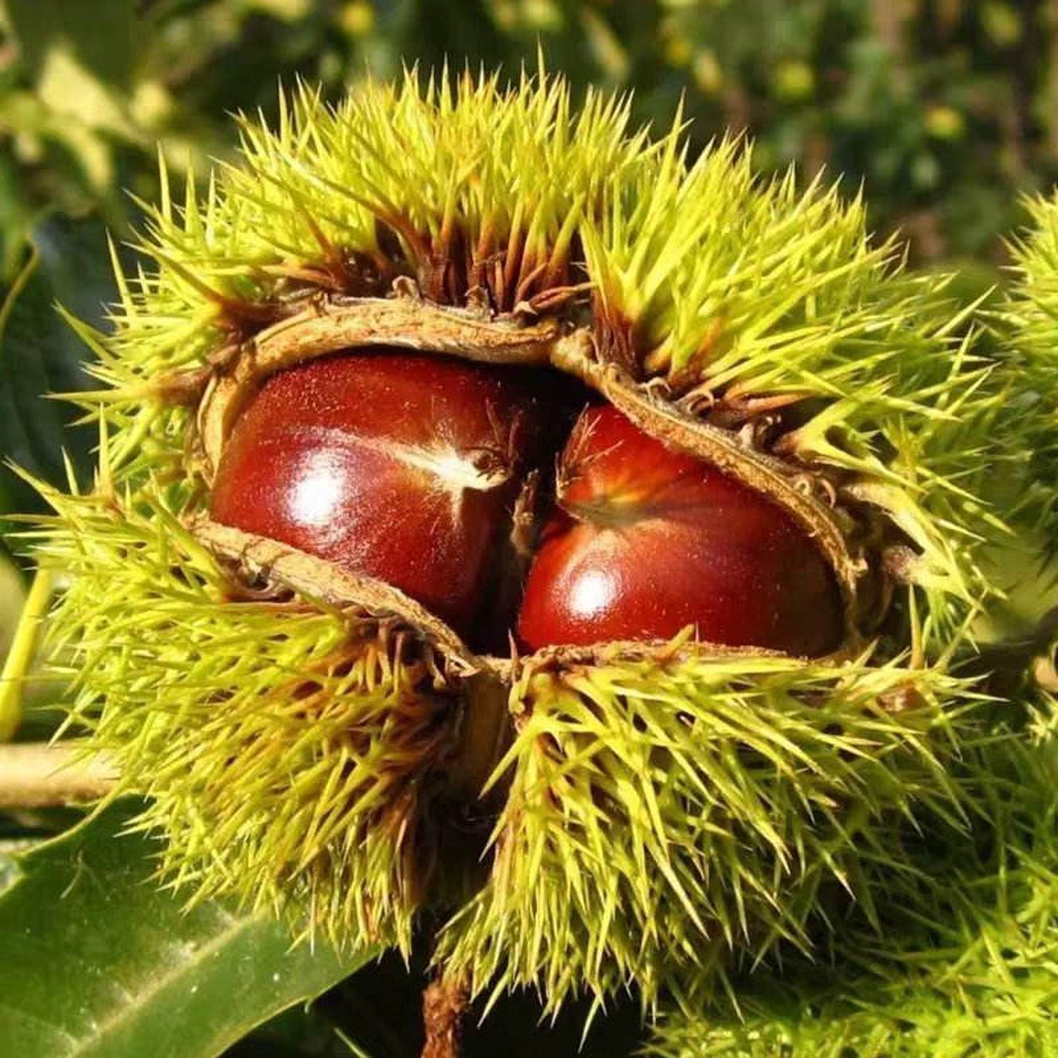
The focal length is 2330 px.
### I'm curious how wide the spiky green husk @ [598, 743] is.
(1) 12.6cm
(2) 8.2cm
(2)

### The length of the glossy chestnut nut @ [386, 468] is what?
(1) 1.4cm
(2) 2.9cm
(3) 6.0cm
(2)

